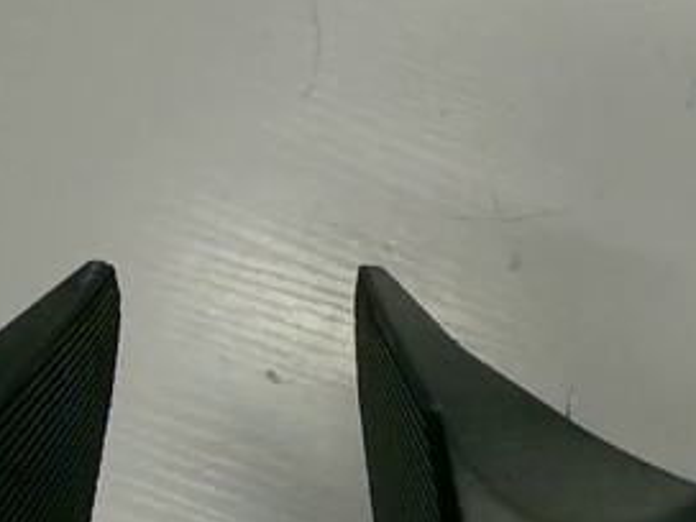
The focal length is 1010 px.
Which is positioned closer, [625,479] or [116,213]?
[625,479]

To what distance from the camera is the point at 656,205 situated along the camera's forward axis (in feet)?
0.820

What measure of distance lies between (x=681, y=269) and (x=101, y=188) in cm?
14.6

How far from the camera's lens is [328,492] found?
24.1cm

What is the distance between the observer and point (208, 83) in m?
0.260

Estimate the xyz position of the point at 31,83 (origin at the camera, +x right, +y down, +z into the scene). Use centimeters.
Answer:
(-8.5, -4.8, 26.3)

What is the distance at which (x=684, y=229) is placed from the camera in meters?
0.249

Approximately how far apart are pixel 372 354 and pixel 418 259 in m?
0.113

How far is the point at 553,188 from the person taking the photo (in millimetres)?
252

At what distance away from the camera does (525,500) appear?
71 mm

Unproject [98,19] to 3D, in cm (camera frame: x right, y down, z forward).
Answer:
(-6.8, -6.6, 26.5)

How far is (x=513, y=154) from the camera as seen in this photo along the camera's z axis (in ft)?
0.832

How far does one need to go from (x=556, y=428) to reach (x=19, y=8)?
222 millimetres

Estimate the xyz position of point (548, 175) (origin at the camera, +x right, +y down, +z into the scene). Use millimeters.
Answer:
(50, -22, 252)

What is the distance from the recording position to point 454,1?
262 millimetres

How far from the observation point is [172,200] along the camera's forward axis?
25.5 centimetres

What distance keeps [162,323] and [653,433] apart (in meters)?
0.119

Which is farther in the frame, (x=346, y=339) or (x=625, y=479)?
(x=346, y=339)

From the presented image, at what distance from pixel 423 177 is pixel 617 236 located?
0.049 m

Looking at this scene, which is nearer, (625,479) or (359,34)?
(625,479)

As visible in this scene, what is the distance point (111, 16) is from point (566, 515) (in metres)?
0.230
